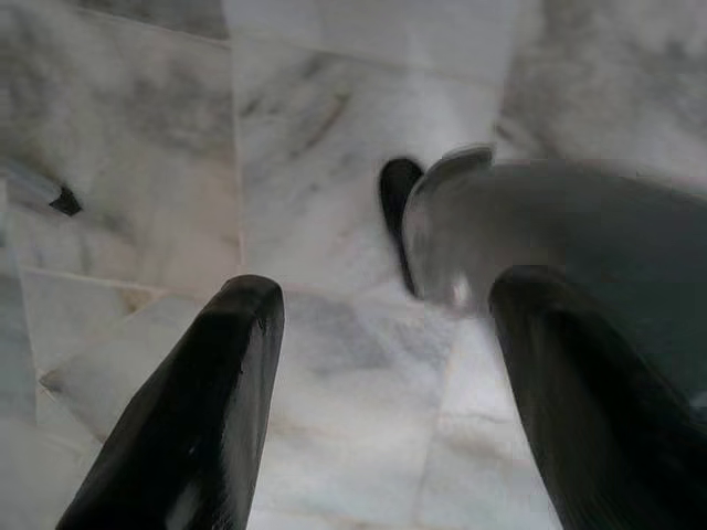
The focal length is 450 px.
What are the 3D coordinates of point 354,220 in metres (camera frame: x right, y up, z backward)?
(-0.004, 0.060, -0.601)

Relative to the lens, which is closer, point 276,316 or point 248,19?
point 276,316

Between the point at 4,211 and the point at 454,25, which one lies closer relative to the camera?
the point at 454,25

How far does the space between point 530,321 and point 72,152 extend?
67.4cm

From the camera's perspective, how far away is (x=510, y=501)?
0.682 metres

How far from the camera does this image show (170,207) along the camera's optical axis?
60.4cm

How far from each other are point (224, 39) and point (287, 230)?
252 mm

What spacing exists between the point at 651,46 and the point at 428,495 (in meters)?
0.686

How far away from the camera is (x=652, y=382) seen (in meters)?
0.061

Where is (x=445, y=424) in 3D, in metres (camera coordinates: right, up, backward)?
(0.130, -0.234, -0.656)

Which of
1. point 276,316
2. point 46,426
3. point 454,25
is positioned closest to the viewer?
point 276,316

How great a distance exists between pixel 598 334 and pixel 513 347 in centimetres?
2.3

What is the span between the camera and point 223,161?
1.935 feet

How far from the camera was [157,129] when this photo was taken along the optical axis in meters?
0.584

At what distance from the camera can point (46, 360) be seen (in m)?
0.652

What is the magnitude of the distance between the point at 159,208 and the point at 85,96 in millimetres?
168

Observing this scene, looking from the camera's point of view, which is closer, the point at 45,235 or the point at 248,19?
the point at 248,19

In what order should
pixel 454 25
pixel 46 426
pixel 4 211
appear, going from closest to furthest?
pixel 454 25, pixel 4 211, pixel 46 426

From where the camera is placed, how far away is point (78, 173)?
1.961ft

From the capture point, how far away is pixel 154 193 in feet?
1.972

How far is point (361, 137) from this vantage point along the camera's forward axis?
57.9 cm

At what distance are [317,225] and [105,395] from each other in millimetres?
408

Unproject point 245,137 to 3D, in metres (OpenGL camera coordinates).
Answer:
(-0.144, 0.167, -0.583)
